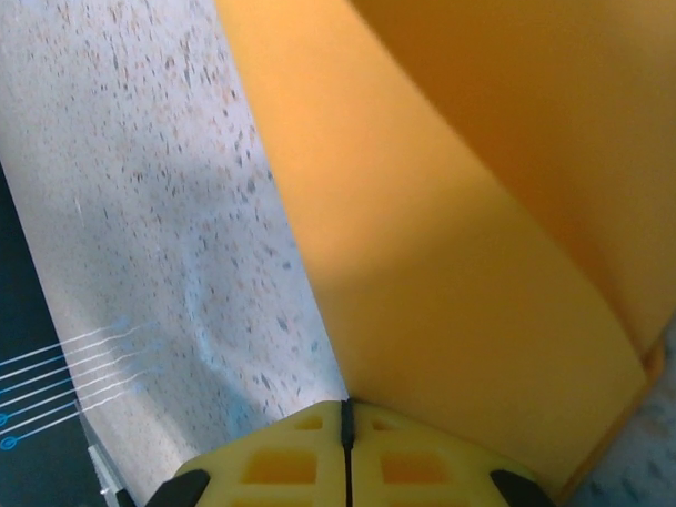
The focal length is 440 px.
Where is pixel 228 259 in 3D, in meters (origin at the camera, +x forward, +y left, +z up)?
(0.124, 0.031, -0.002)

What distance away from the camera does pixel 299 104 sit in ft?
0.263

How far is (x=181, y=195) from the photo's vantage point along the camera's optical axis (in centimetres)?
13.7

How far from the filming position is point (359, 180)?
0.074 m

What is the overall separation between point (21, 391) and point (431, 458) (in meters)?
0.684

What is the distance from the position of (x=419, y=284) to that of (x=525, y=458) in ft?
0.101

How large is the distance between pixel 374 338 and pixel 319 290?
0.65 inches

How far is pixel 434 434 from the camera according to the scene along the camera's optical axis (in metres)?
0.073

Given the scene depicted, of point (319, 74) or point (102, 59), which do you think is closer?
point (319, 74)

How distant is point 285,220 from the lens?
97 mm

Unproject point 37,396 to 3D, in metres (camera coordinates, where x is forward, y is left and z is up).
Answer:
(0.587, 0.410, -0.195)

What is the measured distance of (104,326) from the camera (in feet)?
0.962

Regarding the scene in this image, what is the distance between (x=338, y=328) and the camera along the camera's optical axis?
0.090m

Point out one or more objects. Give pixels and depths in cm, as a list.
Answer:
- paper [484,214]: 5.9 cm

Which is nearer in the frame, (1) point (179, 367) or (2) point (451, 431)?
(2) point (451, 431)

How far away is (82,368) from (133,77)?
41.6cm

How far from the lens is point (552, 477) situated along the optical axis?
0.203 ft

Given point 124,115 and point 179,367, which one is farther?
point 179,367
